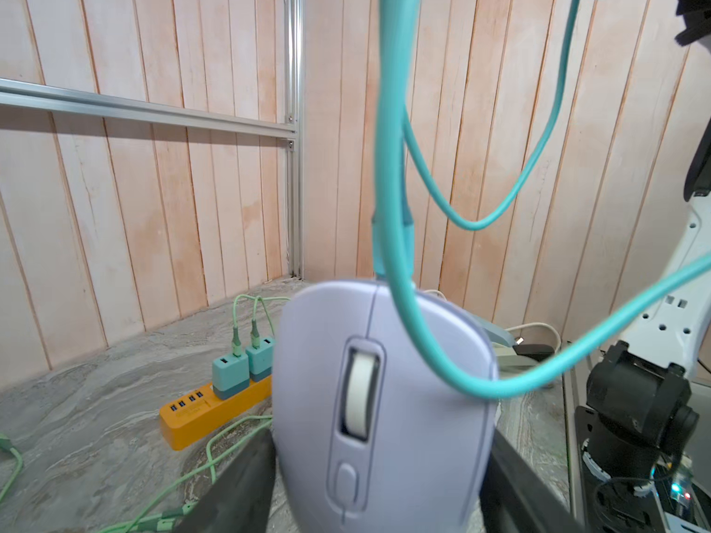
Seen from the gripper's frame, the fingertips reach the white scroll wheel near (363, 368) by moving 3 millimetres left, 36 millimetres up and 10 millimetres back.
The gap between the jaw tips and the wireless mouse near (382, 438) is about 29 millimetres.
